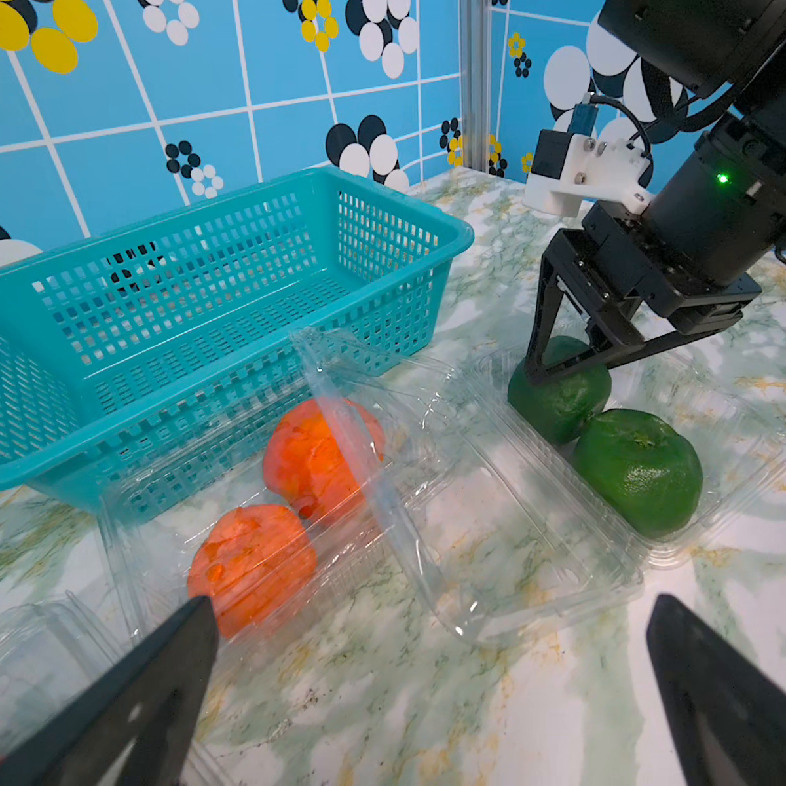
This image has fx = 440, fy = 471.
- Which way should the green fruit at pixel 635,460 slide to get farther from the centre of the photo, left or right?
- Right.
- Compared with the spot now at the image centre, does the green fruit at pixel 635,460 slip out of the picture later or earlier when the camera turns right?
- Later.
